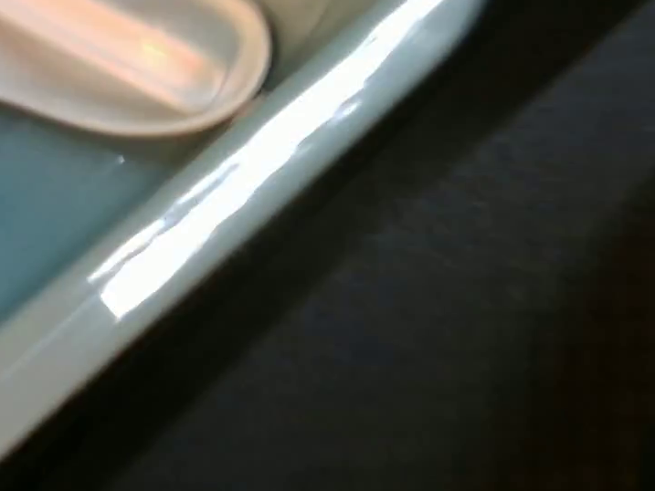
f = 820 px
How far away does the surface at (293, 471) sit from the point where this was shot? Roughly 21.3 centimeters
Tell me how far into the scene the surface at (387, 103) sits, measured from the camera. Roughly 13.9 centimeters
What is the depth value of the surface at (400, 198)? Roughly 22.0 centimeters
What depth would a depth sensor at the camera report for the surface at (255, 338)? Roughly 21.4 centimeters
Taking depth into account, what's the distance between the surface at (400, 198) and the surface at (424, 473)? Roughly 7.3 centimeters
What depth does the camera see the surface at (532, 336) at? Roughly 22.1 centimeters
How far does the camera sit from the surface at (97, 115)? Roughly 20.5 centimeters
